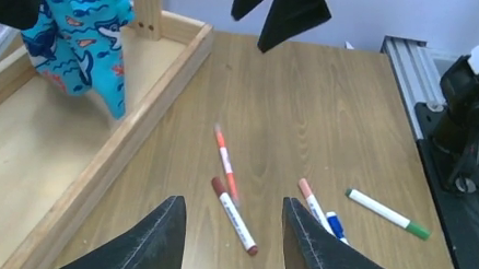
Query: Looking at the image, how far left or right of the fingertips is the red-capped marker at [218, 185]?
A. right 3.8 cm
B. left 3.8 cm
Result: B. left 3.8 cm
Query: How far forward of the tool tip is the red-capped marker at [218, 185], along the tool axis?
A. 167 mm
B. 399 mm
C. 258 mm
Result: C. 258 mm
